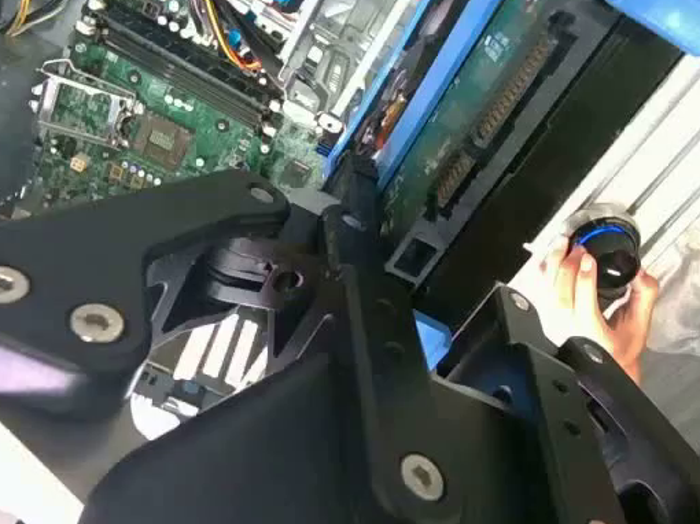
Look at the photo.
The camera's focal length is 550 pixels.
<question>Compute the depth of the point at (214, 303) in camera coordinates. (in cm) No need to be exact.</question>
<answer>11</answer>
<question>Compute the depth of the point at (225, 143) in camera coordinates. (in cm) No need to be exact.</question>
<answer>46</answer>
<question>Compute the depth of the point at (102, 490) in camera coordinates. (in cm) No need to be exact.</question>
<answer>5</answer>
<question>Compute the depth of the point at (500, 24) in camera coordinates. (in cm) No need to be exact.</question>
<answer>12</answer>
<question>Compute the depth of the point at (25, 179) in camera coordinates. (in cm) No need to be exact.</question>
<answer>49</answer>
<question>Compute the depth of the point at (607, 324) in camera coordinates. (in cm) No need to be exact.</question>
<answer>48</answer>
